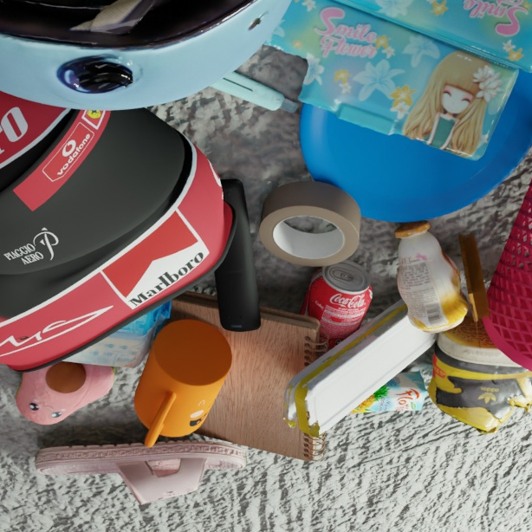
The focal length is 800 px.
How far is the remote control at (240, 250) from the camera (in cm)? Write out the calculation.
Opposite edges: (224, 179), (241, 331)
Real size across the view: about 14.4 cm
Size in pixels = sqrt((241 - 224)^2 + (331 - 179)^2) = 153 px
Depth = focal length * real size / size in pixels = 800 * 14.4 / 153 = 75.3 cm
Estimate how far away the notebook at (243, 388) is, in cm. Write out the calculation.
Opposite edges: (263, 307), (263, 451)
Real size across the view: about 15.3 cm
Size in pixels = 451 - 307 = 144 px
Depth = focal length * real size / size in pixels = 800 * 15.3 / 144 = 85.0 cm
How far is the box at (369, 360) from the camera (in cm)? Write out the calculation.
Opposite edges: (288, 422), (412, 322)
Real size across the view: about 16.2 cm
Size in pixels = sqrt((412 - 288)^2 + (422 - 322)^2) = 159 px
Depth = focal length * real size / size in pixels = 800 * 16.2 / 159 = 81.5 cm
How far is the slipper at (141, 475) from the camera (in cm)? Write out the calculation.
Opposite edges: (36, 468), (247, 459)
Real size across the view: about 24.2 cm
Size in pixels = sqrt((247 - 36)^2 + (468 - 459)^2) = 211 px
Depth = focal length * real size / size in pixels = 800 * 24.2 / 211 = 91.8 cm
